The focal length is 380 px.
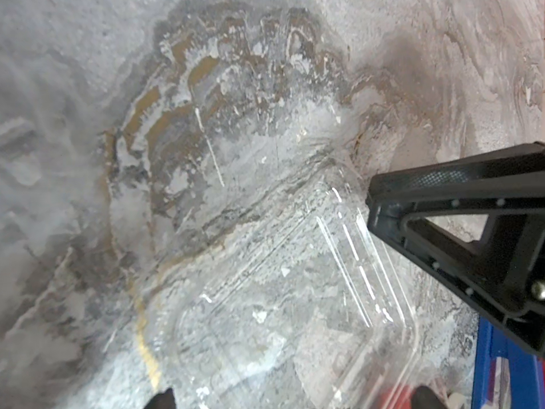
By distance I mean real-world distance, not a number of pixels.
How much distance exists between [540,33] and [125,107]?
0.489 m

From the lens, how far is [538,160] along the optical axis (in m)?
0.151

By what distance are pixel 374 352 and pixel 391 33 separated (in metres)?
0.161

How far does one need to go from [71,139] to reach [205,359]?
0.078 m

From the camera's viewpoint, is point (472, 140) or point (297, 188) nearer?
point (297, 188)

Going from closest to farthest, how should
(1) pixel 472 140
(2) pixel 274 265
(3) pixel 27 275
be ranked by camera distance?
(3) pixel 27 275 < (2) pixel 274 265 < (1) pixel 472 140

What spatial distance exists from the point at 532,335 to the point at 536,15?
15.87 inches

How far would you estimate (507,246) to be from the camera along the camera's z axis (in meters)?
0.151

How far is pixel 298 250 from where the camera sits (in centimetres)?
16.2

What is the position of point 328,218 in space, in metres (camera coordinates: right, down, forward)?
(0.026, 0.006, 0.175)

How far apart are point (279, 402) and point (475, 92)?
0.256 m

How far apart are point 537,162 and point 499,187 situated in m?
0.027

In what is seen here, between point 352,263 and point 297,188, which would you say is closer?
point 297,188

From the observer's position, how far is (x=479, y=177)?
0.157 m

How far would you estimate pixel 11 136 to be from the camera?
93 millimetres

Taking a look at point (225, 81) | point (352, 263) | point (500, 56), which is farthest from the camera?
point (500, 56)

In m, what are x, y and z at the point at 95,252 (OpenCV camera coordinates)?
(-0.048, 0.012, 0.107)

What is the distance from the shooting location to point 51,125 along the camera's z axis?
98 mm

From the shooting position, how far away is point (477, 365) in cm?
31.7

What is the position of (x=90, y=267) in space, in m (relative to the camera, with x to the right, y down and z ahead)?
(-0.048, 0.016, 0.106)

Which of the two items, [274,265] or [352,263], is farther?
[352,263]

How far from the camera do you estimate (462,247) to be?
0.531 ft

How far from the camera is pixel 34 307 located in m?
0.098
